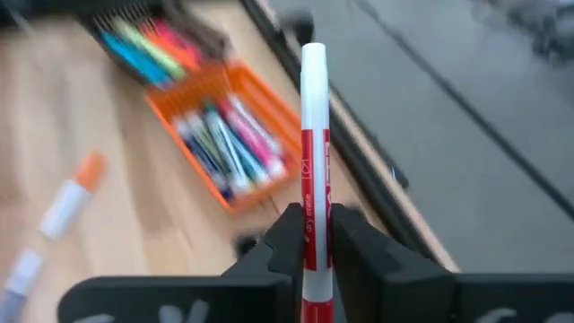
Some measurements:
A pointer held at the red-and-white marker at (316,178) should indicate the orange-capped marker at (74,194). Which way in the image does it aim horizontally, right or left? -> Left
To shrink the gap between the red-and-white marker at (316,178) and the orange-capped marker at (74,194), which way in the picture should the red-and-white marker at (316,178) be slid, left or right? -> Left
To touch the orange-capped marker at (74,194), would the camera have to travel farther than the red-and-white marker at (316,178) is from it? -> Yes
